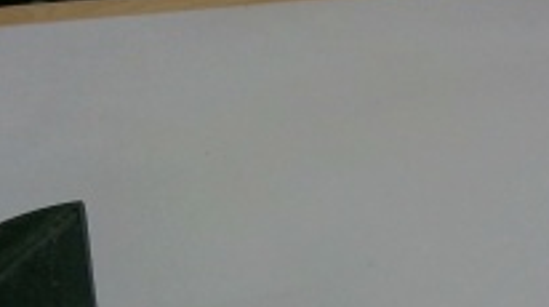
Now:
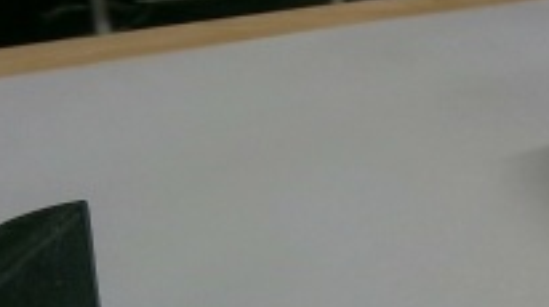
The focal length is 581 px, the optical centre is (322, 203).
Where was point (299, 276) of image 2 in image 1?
[485, 196]
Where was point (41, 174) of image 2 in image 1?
[221, 92]
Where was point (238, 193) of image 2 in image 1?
[413, 120]
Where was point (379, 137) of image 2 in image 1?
out of view
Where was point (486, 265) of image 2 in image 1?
out of view
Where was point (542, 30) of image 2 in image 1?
out of view
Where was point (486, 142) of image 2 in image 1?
out of view
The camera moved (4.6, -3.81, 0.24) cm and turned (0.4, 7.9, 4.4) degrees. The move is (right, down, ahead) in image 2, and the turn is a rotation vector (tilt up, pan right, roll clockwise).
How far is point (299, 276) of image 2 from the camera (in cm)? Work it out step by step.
Same point in image 1: (485, 196)
Lens distortion: small
With the camera's turn undone = (485, 196) rotated by (-0.4, -7.9, -4.4) degrees = (401, 191)
Parallax in x = 401 - 299 = 102 px
Pixels from centre = 401 - 322 = 79 px
Depth = (focal length · move right - pixels from centre · move ahead) / parallax = (581 · 4.6 - 79 · 0.24) / 102 = (2672.6 - 18.96) / 102 = 2653.64 / 102 = 26.0 cm
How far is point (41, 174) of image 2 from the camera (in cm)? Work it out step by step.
Same point in image 1: (221, 92)
Lens distortion: small
With the camera's turn undone = (221, 92) rotated by (-0.4, -7.9, -4.4) degrees = (128, 104)
Parallax in x = 128 - 41 = 87 px
Pixels from centre = 128 - 322 = -194 px
Depth = (focal length · move right - pixels from centre · move ahead) / parallax = (581 · 4.6 - (-194) · 0.24) / 87 = (2672.6 - (-46.56)) / 87 = 2719.16 / 87 = 31.3 cm
